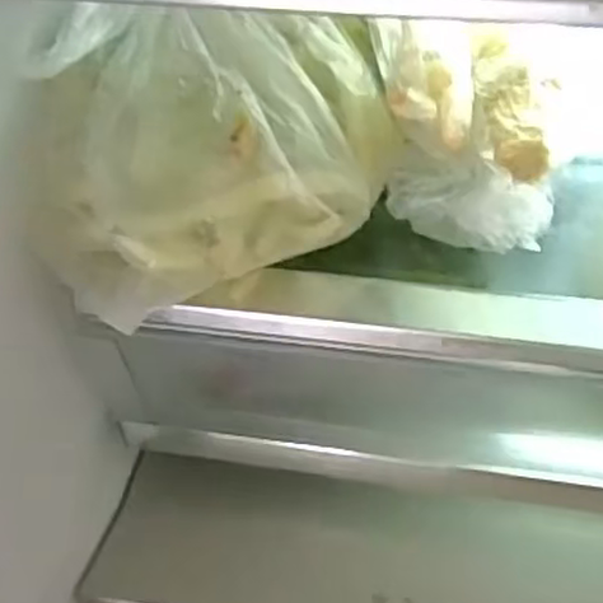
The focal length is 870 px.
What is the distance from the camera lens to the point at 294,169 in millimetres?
404

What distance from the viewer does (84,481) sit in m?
0.532

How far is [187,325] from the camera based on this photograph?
425mm

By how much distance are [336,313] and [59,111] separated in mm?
168

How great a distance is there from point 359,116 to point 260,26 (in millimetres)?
69

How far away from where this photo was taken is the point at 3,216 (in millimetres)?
416

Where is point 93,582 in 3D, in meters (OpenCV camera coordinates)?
(-0.125, 0.168, 0.565)

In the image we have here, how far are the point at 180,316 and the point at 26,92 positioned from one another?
0.126 meters

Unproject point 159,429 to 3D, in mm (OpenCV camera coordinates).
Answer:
(-90, 79, 582)

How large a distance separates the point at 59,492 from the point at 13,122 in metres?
0.216

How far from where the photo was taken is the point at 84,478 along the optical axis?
0.532 m

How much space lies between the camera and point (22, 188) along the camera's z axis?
41.8cm

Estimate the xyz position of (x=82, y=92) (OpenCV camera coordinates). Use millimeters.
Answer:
(-99, -96, 397)

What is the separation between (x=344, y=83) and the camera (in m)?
0.438

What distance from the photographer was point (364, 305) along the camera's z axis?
1.503 ft

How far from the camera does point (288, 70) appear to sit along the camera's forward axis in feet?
1.399

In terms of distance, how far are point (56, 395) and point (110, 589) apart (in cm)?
15.9

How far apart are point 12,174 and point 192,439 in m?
0.252
